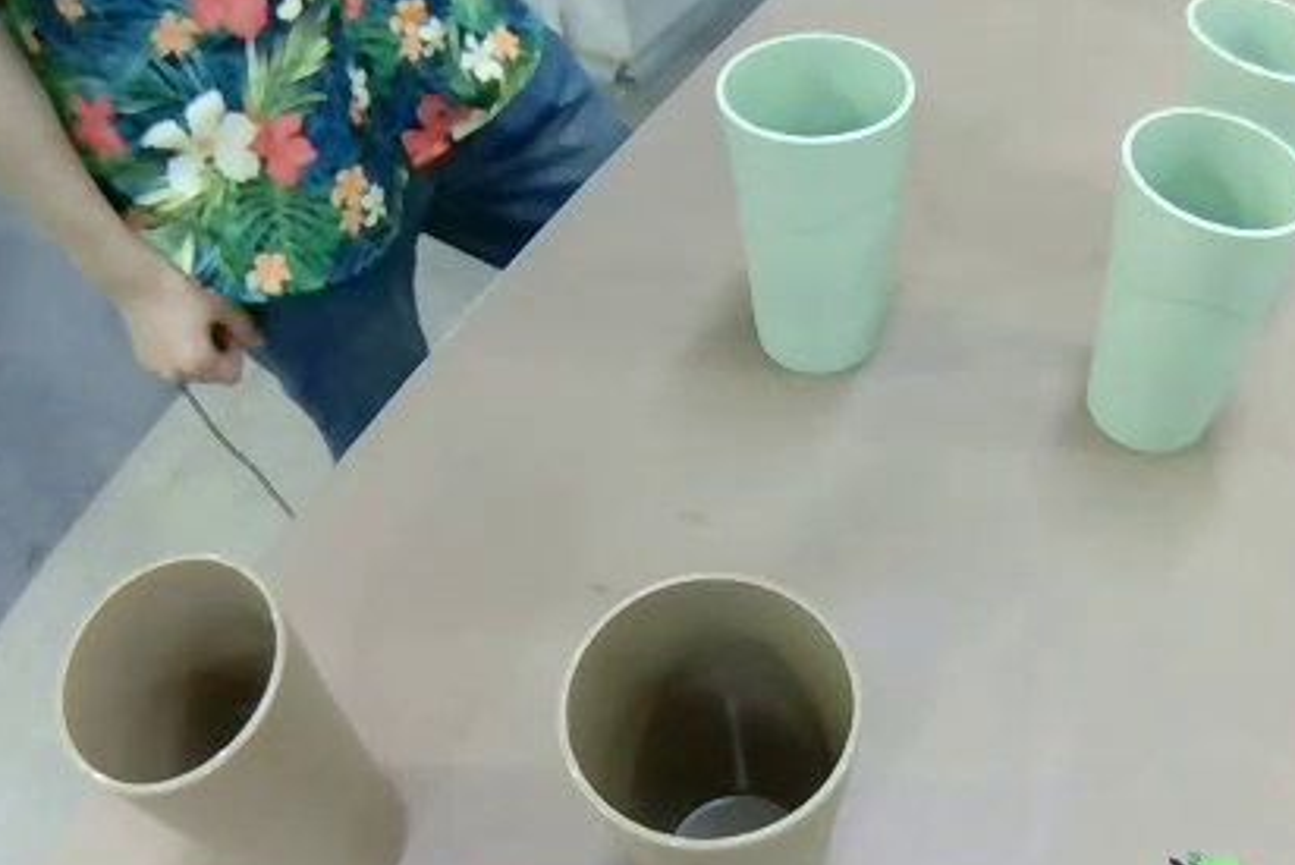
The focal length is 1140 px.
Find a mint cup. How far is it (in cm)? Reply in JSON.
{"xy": [815, 105], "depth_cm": 51.7}
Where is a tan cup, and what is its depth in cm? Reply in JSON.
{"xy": [202, 712], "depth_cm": 39.5}
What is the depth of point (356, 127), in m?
0.714
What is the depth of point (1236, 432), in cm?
56.2
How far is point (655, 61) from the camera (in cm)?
234.2
